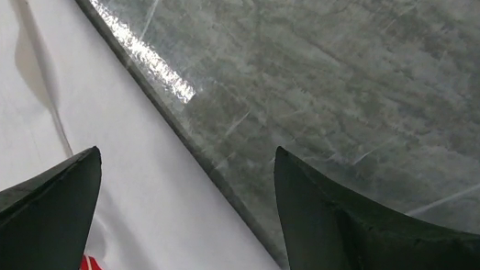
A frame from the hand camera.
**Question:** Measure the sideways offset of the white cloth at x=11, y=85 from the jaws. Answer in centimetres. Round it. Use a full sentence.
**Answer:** Lining my fingers up with the white cloth at x=11, y=85 takes a sideways move of 11 centimetres to the left.

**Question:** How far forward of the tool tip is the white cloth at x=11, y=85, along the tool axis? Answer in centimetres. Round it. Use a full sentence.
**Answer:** Projected onto the approach axis, the distance from the fingertips to the white cloth at x=11, y=85 comes to 7 centimetres.

